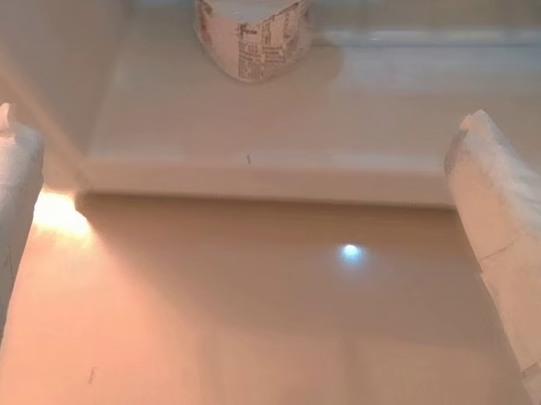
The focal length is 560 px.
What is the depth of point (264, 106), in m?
0.243
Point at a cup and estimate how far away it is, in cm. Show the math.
Pixel: (255, 39)
Edges: (198, 38), (309, 44)
Size in the image = sqrt((309 - 198)**2 + (44 - 38)**2) = 111 px
Actual size ~ 4.8 cm
Distance from the camera = focal length * actual size / size in the image = 560 * 4.8 / 111 = 24.2 cm
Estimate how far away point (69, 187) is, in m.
0.282
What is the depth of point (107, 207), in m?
0.295
